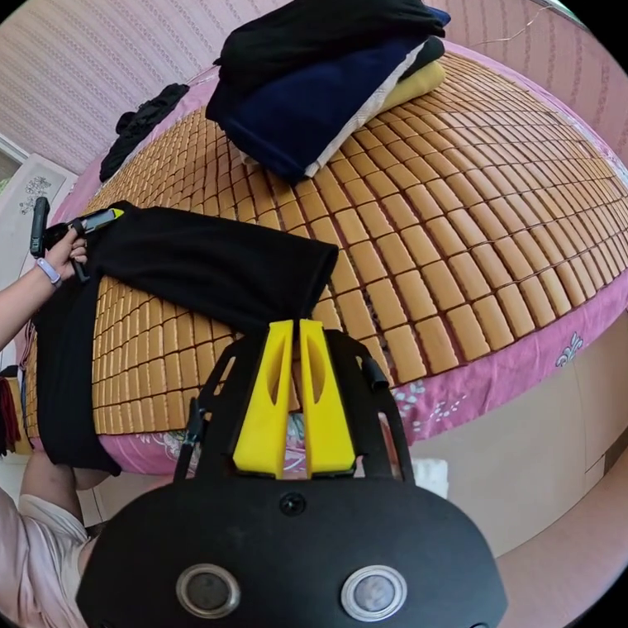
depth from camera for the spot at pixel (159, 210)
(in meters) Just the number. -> 0.307
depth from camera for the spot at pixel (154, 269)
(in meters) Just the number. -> 0.256
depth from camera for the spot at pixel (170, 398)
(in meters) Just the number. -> 0.206
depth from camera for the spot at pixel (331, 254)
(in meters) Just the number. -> 0.199
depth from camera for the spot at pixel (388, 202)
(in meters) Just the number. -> 0.205
